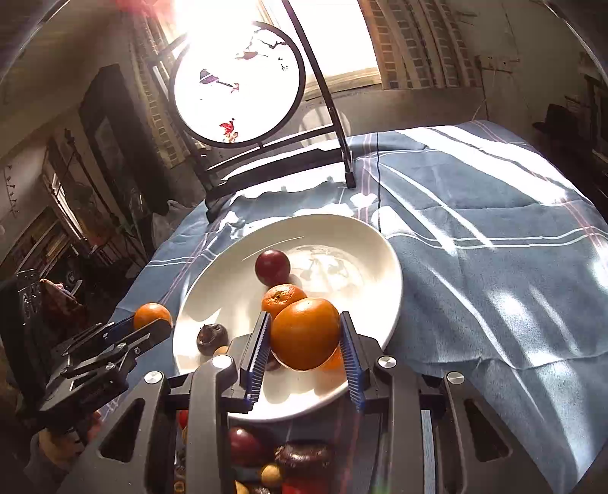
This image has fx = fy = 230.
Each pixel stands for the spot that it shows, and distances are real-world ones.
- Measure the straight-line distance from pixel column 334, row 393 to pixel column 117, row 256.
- 3048mm
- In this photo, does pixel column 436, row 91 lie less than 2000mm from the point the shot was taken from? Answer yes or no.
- Yes
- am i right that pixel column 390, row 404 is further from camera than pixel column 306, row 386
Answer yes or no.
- No
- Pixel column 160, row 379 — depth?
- 62mm
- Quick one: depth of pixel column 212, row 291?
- 297mm
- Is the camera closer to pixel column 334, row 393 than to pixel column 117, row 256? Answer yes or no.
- Yes
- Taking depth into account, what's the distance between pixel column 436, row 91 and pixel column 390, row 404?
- 1133mm
